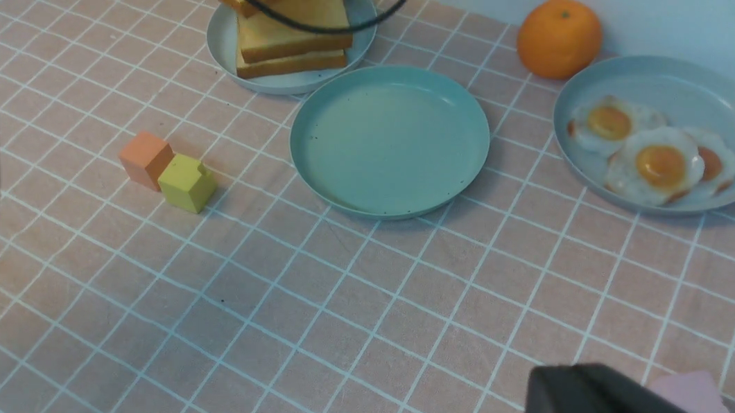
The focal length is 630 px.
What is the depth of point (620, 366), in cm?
48.1
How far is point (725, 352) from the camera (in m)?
0.479
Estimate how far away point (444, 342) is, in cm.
50.4
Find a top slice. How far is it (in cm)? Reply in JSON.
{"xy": [270, 40], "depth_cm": 65.8}
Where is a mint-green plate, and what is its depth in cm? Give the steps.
Pixel: (391, 137)
Endpoints: (290, 142), (489, 142)
Size in pixels = 489 - 290 = 199 px
Physical size ~ 19.0 cm
Depth = focal length * physical size / size in pixels = 630 * 19.0 / 199 = 60.2 cm
